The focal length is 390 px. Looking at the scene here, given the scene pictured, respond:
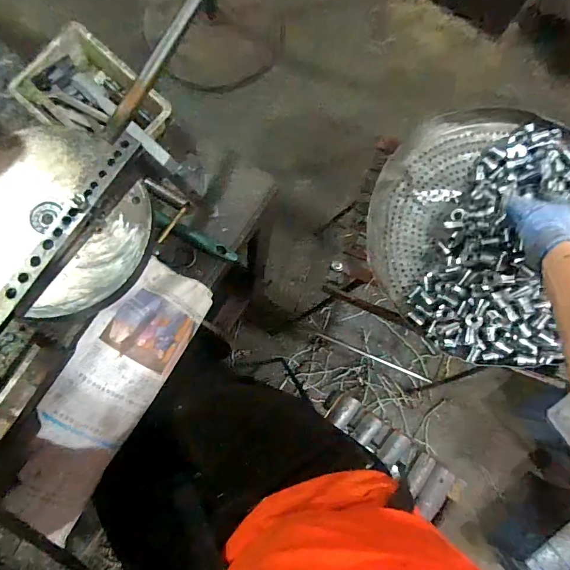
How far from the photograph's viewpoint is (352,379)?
1.21 m

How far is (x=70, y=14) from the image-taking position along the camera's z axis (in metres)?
1.60

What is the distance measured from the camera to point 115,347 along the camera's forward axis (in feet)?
1.46

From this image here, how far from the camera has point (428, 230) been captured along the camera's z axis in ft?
2.08

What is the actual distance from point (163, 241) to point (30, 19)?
4.901 feet

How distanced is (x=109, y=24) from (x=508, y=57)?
5.043 feet

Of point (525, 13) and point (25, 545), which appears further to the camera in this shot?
point (525, 13)

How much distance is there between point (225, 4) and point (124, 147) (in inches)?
48.34

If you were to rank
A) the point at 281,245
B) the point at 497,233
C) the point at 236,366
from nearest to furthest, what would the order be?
the point at 497,233
the point at 236,366
the point at 281,245

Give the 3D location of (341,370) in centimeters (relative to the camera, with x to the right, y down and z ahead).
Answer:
(17.3, 27.8, 122.0)

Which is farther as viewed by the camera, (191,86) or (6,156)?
(191,86)

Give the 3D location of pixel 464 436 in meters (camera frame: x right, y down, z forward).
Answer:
(0.562, 0.488, 1.218)

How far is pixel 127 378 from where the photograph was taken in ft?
1.50

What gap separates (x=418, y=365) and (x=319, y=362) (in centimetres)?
31.0

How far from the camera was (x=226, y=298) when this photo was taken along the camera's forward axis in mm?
1187

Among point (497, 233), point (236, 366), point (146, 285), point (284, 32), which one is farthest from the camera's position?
point (284, 32)

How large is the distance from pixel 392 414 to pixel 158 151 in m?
1.03

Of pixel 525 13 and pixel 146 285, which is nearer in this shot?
pixel 146 285

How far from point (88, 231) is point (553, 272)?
486mm

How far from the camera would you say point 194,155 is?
556mm

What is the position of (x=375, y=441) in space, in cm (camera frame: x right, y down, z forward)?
(14.2, 25.1, 60.3)

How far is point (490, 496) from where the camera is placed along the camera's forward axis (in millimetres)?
1159

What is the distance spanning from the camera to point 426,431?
120.6cm
